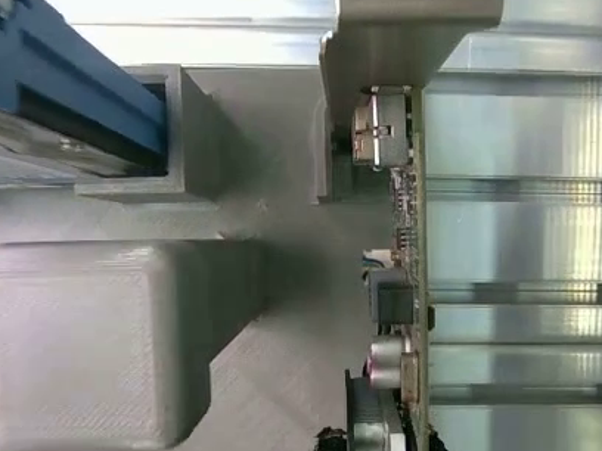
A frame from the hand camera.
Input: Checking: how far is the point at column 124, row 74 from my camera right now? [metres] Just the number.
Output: 0.152
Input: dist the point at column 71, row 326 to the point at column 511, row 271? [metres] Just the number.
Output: 0.179
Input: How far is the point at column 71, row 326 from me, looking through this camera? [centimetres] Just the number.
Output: 7.8
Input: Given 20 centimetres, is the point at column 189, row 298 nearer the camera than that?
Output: yes
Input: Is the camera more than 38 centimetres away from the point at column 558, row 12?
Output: no
